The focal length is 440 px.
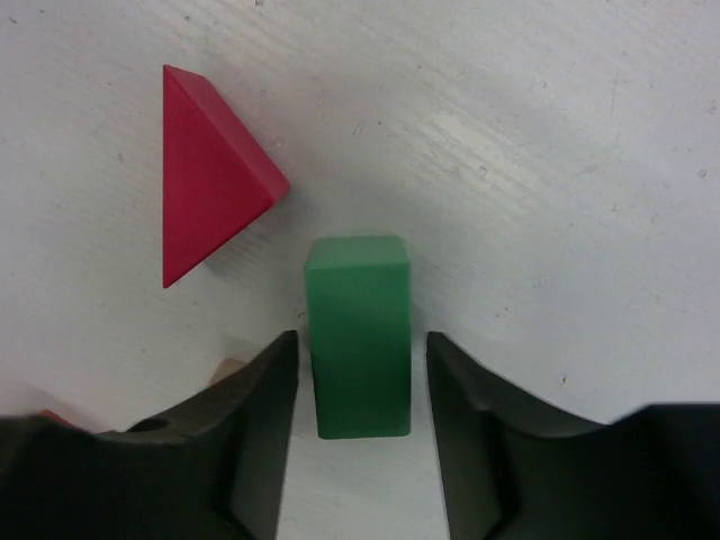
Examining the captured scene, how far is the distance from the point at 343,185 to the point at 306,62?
36 mm

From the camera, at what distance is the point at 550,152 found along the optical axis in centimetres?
13.5

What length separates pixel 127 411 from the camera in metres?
0.17

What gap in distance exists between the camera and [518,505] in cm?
6.3

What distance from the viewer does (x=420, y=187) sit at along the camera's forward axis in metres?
0.14

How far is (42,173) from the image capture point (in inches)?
5.35

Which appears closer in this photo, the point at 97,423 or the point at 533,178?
the point at 533,178

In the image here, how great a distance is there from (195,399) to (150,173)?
81mm

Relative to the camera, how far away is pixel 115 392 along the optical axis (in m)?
0.16

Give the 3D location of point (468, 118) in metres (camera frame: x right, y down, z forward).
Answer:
(0.030, -0.047, 0.131)

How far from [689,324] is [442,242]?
0.10 metres

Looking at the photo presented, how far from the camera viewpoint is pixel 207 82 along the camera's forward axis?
0.12 m

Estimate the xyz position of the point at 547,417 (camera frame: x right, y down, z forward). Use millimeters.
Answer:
(30, 24, 73)

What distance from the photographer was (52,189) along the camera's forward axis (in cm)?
13.8

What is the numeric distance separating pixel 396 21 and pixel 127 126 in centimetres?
8.5

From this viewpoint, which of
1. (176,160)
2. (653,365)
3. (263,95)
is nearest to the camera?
(176,160)

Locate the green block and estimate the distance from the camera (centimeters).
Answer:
(358, 325), 12.4 centimeters

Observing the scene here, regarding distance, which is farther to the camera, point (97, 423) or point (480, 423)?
point (97, 423)

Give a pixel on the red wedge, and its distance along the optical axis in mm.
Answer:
(209, 179), 112 mm
